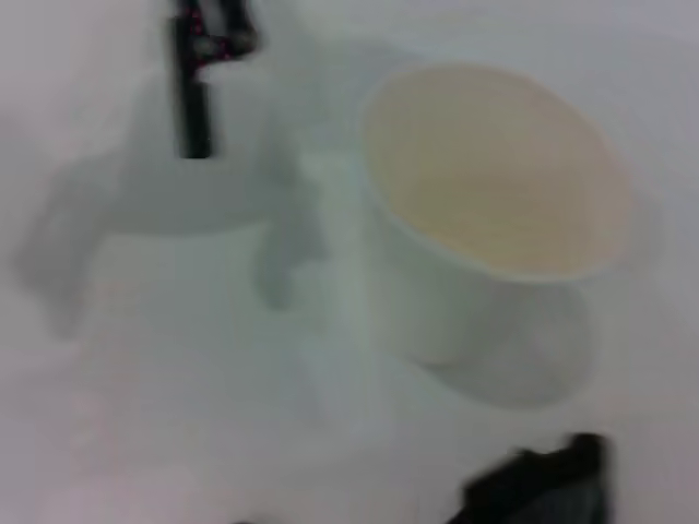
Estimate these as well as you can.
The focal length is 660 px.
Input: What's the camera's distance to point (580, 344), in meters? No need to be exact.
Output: It's 0.26 m away.
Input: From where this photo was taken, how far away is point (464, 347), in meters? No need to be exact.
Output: Estimated at 0.24 m.
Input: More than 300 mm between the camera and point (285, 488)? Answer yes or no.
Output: No.
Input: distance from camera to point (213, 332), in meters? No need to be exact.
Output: 0.24 m from the camera.
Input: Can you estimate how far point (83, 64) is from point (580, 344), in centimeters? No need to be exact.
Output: They're about 24 cm apart.
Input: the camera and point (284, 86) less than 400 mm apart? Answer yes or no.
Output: Yes.
